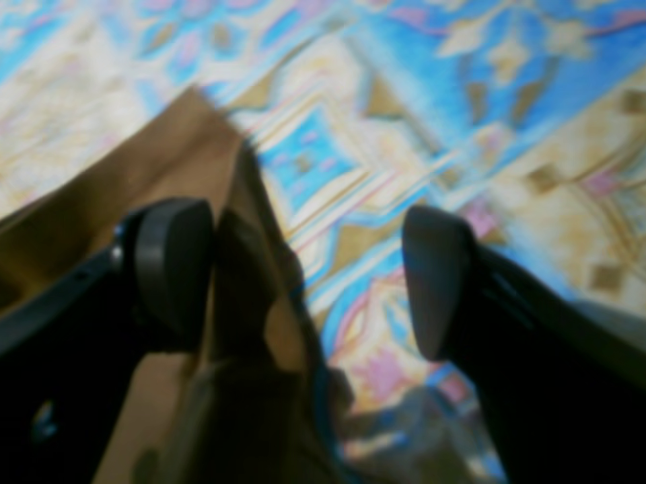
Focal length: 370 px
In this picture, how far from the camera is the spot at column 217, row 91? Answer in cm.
Around 15.1 centimeters.
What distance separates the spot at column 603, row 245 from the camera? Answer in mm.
Around 116 millimeters.
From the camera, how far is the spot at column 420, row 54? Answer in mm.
Around 135 millimeters.
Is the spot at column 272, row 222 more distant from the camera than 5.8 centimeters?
Yes.
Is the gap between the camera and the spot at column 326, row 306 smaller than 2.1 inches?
No.
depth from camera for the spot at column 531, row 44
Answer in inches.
Around 5.0 inches.
